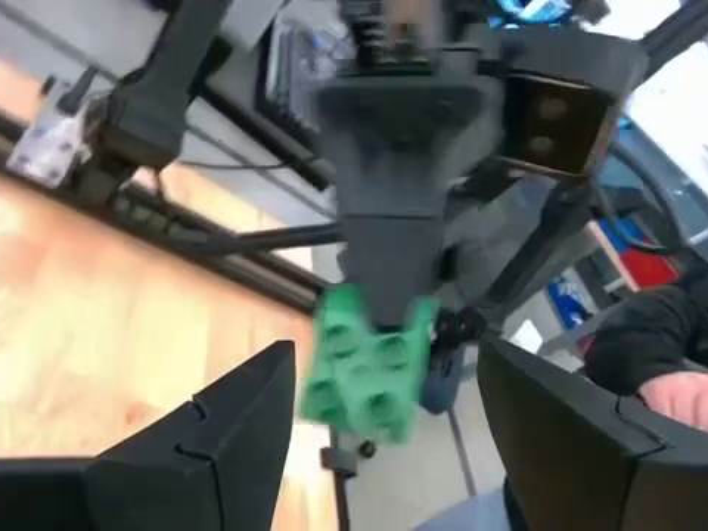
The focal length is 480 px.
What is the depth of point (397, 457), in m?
2.02
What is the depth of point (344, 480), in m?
0.59
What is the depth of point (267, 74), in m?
0.88
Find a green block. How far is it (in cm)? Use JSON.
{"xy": [370, 366], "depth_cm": 13.5}
